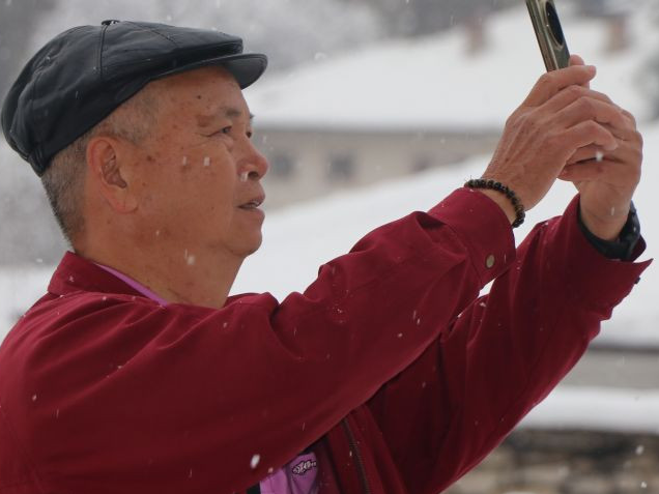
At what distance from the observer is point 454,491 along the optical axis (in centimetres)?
757

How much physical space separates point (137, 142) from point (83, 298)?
7.3 inches

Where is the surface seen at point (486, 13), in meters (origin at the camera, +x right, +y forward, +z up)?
(4.11, 40.78, 6.11)

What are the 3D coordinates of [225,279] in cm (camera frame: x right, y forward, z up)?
(-11, 158, -3)

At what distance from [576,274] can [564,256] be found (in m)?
0.02

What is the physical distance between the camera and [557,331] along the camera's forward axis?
1.66m

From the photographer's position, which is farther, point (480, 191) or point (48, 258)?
point (48, 258)

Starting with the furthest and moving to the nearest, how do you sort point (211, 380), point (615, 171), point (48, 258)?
1. point (48, 258)
2. point (615, 171)
3. point (211, 380)

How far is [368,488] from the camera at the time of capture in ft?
5.15

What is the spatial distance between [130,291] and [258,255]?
10.9 m

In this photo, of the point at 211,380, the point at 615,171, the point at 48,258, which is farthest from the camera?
the point at 48,258

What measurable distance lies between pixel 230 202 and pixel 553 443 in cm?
627

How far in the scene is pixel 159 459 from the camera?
133 cm

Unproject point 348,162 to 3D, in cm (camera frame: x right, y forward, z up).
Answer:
(44, 3545, 194)

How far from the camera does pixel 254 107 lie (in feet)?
105

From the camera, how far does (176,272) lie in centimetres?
157

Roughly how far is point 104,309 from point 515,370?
50 centimetres

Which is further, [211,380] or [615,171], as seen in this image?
[615,171]

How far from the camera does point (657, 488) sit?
24.9 feet

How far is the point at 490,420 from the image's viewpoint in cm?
171

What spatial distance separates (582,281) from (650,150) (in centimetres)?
1382

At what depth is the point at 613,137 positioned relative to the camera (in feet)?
4.89

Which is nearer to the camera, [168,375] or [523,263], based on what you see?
[168,375]
